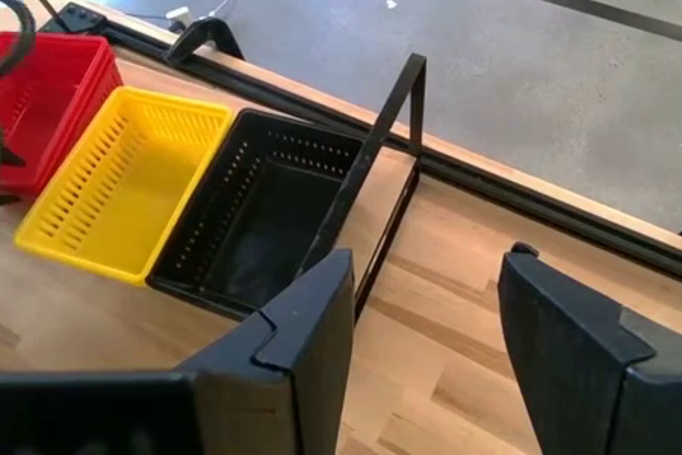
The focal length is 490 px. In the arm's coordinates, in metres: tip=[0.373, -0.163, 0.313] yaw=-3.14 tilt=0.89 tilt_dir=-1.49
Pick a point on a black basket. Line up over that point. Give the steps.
Black basket: pixel (262, 219)
Where the gripper would land: (437, 412)
Error right in the picture ≈ -0.143 m
Error up in the picture ≈ 0.146 m
Picture right, in the arm's axes = (cos(yaw), sin(yaw)) = (cos(-3.14), sin(-3.14)) = (-1.000, -0.002)
Picture up, in the arm's axes = (-sin(yaw), cos(yaw)) = (0.002, -1.000)
Move = error right * picture right + error up * picture up = -0.143 * (-1.000, -0.002) + 0.146 * (0.002, -1.000) = (0.143, -0.146) m
Target = tip + move = (0.373, -0.163) + (0.143, -0.146) = (0.516, -0.309) m
Length of the move = sqrt(0.143^2 + (-0.146)^2) = 0.204 m
Lined up before the move (within 0.02 m)? 0.204 >= 0.02, so no
